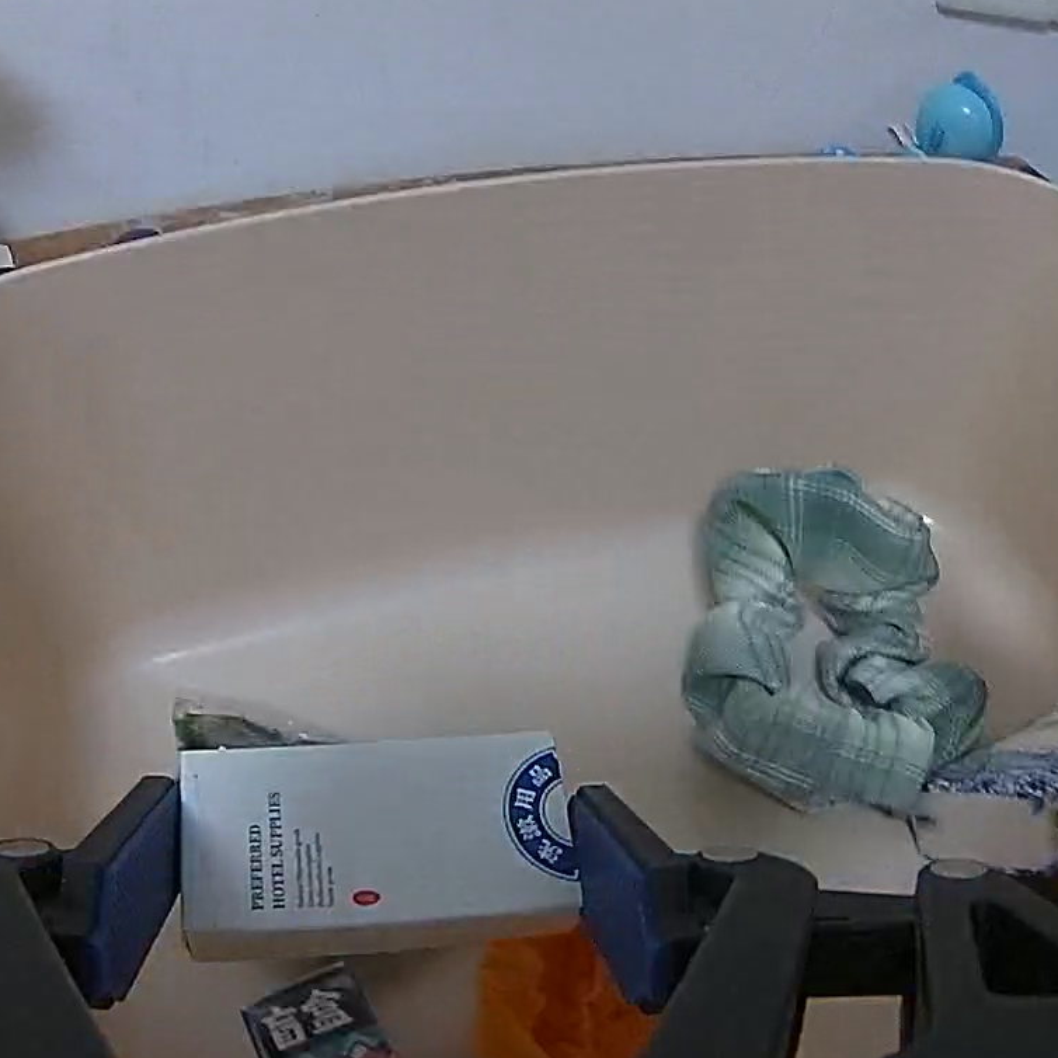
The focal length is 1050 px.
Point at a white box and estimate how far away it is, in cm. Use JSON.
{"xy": [365, 845], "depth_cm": 14.0}
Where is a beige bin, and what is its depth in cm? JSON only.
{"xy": [517, 295], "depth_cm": 22.8}
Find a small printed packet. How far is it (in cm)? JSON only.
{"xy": [323, 1027], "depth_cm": 17.7}
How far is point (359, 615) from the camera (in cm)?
27.2
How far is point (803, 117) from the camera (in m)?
0.479
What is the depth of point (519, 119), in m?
0.466
